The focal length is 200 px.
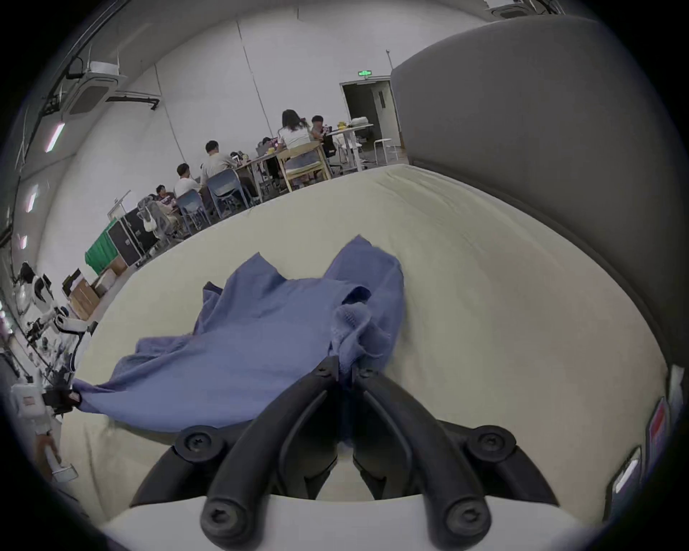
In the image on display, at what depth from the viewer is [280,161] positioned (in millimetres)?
2277

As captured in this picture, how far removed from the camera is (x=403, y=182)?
0.67 m

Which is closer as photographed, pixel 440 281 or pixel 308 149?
pixel 440 281

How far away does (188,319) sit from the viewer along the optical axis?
36.6cm

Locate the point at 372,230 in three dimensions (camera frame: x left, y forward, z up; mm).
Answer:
(-63, 446, 102)

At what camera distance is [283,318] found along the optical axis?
216mm

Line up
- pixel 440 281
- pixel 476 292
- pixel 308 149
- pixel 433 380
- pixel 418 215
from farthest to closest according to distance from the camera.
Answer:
pixel 308 149
pixel 418 215
pixel 440 281
pixel 476 292
pixel 433 380

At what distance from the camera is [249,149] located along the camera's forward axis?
4296mm

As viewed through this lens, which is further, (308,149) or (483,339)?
(308,149)

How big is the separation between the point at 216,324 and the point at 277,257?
243mm

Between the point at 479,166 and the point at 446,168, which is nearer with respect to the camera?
the point at 479,166

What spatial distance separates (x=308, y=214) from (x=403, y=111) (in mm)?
685

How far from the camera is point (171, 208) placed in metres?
2.71

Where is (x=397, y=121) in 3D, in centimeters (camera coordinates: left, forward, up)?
(-152.7, 467.9, 447.7)

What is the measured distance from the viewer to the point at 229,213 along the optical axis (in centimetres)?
328.0

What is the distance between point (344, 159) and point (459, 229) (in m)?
4.41

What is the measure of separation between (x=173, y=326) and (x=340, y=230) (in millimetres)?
467

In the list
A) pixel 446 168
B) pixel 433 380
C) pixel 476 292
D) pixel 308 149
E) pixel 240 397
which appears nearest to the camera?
pixel 240 397

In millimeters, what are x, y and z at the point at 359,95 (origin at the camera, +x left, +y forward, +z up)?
(-434, 4346, 5150)

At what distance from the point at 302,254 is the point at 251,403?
0.34 metres

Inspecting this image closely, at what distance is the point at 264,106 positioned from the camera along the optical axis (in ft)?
12.16

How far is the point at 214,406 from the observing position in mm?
138

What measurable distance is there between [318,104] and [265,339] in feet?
19.28
